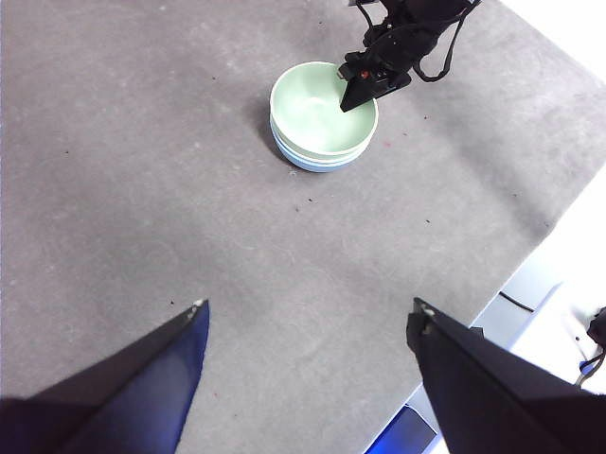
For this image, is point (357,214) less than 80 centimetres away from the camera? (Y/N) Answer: Y.
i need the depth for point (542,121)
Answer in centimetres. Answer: It's about 73.7 centimetres away.
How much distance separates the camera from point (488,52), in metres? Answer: It's roughly 0.797 metres from the lens.
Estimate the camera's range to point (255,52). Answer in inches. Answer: The depth is 27.3 inches.
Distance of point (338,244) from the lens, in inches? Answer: 22.0 inches or so.
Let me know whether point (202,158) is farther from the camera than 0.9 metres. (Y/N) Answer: N.
